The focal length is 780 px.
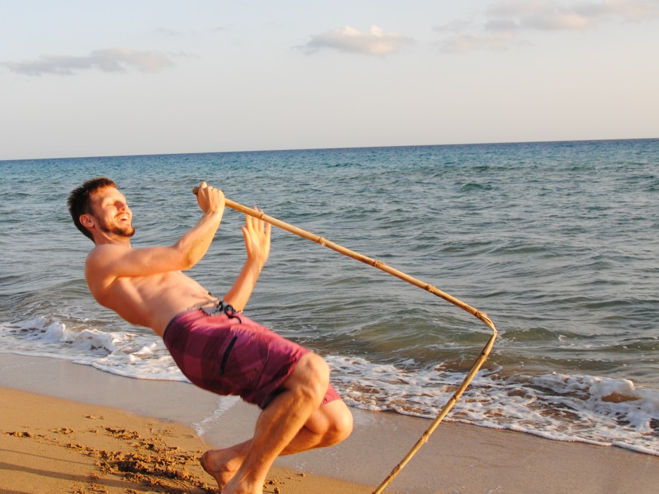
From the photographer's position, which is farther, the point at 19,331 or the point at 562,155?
the point at 562,155

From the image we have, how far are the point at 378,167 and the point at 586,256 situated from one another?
38.3 m

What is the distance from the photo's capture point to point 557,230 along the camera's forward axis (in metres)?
13.9

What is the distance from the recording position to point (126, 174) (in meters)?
55.6

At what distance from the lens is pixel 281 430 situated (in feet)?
10.1

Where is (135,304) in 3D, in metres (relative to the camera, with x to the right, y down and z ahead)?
(-0.84, 0.25, 3.34)

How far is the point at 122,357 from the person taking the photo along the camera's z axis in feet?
21.8

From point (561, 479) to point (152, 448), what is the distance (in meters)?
2.19

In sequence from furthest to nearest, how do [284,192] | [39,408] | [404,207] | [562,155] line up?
1. [562,155]
2. [284,192]
3. [404,207]
4. [39,408]

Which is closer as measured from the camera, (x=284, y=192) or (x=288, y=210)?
(x=288, y=210)

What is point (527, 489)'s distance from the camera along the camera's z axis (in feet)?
13.5

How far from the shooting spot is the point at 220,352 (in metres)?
3.10

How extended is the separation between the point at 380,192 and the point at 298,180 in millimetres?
11275

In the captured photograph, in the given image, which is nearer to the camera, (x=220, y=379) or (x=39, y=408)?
(x=220, y=379)

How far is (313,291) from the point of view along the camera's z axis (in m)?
9.26

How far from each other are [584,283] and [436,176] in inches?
998

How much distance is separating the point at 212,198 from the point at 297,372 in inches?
32.0

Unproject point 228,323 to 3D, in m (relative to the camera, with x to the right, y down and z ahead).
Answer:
(-0.42, 0.31, 3.20)

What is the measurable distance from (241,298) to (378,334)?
148 inches

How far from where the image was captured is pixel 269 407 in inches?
122

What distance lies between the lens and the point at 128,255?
3205mm

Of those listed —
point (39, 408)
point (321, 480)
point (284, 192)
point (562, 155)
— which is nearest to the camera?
point (321, 480)

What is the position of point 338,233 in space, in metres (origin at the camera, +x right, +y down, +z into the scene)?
(0.15, -0.27, 15.22)
